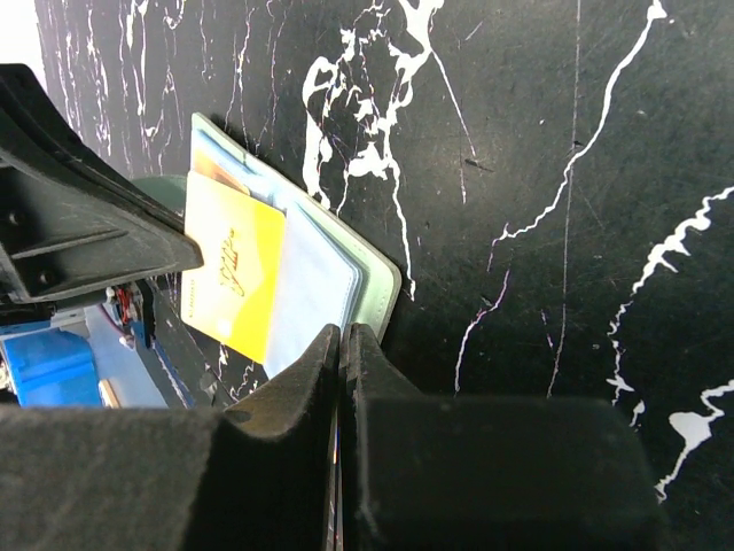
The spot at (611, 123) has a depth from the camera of 3.6 in.
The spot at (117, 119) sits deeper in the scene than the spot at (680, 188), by 10.8 in.
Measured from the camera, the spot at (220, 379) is 12.0 in away.
